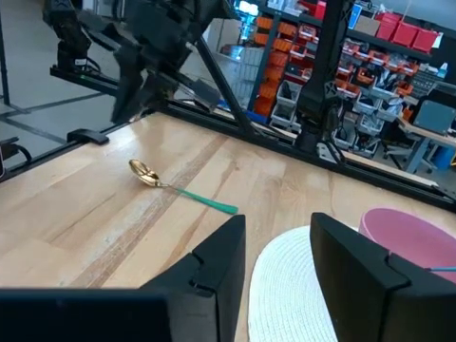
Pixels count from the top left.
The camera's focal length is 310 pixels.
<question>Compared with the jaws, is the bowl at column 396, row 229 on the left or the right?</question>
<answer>Should be right.</answer>
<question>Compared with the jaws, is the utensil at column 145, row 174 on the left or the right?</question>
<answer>Should be left.</answer>
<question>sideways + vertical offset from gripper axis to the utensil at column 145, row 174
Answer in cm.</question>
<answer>You'd move 15.6 cm left and 10.0 cm down.</answer>
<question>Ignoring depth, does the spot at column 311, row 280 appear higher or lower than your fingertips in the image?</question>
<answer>In the image, the spot at column 311, row 280 appears lower than the fingertips.</answer>
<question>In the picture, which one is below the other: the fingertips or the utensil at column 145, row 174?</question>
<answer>In the picture, the fingertips are below the utensil at column 145, row 174.</answer>
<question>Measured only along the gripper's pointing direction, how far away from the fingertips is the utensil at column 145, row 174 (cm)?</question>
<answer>31.2 cm or so.</answer>
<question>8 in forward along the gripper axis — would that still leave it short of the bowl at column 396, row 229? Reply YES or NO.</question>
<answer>YES</answer>
